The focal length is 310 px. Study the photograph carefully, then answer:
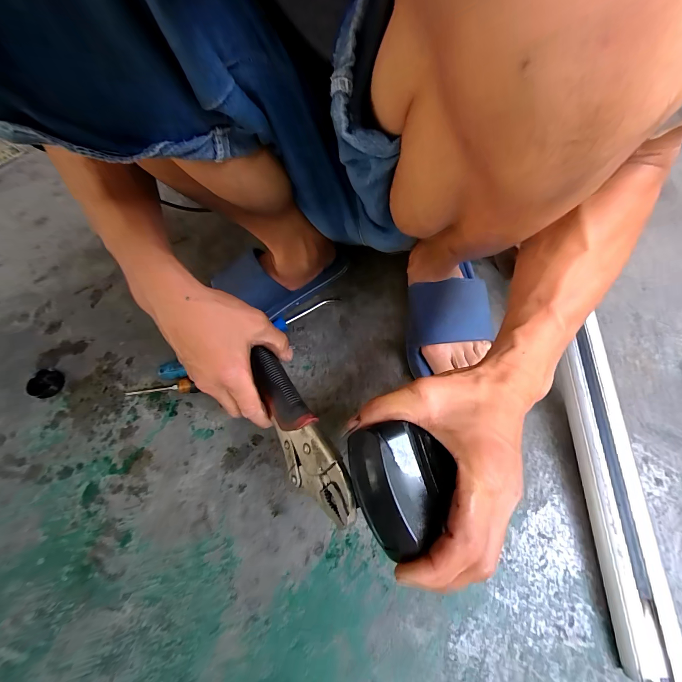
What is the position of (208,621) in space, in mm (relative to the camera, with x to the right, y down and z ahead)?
(-141, 297, 326)

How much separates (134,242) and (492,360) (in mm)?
296

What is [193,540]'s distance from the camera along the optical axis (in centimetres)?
36.3

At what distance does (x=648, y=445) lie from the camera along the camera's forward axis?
385 millimetres

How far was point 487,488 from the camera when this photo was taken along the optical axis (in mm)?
169

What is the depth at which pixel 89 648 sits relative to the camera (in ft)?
1.043

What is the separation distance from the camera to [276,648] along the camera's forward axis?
310 millimetres

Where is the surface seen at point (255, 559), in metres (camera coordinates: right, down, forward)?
(-0.098, 0.250, 0.351)

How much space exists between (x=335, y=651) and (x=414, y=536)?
244 mm

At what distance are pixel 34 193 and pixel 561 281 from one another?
1072 millimetres

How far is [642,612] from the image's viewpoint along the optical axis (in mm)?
295

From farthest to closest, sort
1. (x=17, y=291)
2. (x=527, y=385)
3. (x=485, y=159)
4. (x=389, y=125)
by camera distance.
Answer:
1. (x=17, y=291)
2. (x=527, y=385)
3. (x=389, y=125)
4. (x=485, y=159)

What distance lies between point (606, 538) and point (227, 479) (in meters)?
0.434

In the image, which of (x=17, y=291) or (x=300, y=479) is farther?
(x=17, y=291)

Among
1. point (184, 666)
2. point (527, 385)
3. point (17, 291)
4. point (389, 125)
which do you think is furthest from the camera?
point (17, 291)

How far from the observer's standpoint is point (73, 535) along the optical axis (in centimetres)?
37.3

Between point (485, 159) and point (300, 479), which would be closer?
point (485, 159)

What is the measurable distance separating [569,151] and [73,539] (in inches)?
22.43

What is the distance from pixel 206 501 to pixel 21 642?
21.5 centimetres

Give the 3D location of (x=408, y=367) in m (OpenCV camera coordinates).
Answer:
(0.101, 0.040, 0.459)

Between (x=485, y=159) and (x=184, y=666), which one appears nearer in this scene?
(x=485, y=159)

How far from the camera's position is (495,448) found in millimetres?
180

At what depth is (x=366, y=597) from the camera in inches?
12.92
